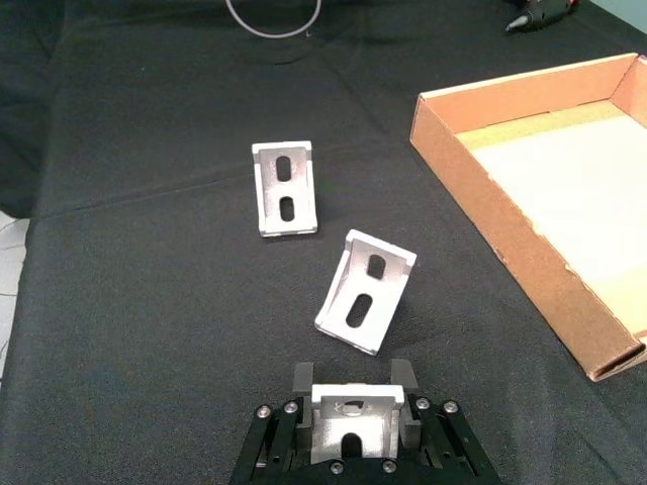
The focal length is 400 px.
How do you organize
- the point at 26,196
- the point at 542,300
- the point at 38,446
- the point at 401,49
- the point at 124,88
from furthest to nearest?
the point at 26,196 → the point at 401,49 → the point at 124,88 → the point at 542,300 → the point at 38,446

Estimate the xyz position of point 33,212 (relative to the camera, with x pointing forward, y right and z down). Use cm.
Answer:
(25.7, -18.9, -2.0)

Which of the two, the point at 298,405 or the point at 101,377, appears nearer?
the point at 298,405

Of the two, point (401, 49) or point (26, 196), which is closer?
point (401, 49)

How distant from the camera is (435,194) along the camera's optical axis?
27.2 cm

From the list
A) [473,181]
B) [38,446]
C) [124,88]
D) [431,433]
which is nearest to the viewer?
[431,433]

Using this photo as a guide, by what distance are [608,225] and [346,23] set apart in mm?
319

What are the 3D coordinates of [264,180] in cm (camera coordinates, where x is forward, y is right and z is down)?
(24.9, -3.7, -4.0)

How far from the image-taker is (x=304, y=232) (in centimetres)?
24.8

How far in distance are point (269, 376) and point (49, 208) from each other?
0.187 metres

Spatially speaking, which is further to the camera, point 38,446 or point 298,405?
point 38,446

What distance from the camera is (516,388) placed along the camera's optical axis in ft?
0.641

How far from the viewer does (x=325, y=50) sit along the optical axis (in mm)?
387

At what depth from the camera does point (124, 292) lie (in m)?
0.221

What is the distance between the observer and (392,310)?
201 millimetres

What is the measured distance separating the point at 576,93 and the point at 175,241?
1.100 feet

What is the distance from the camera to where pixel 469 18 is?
1.441ft

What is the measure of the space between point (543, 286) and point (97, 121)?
33.4 centimetres

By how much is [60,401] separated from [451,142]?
0.850 ft

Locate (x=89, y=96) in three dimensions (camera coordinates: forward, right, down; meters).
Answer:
(0.331, -0.196, -0.124)

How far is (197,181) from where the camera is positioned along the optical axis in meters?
0.275

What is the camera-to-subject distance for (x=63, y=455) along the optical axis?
0.173 meters

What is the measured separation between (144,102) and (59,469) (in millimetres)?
269
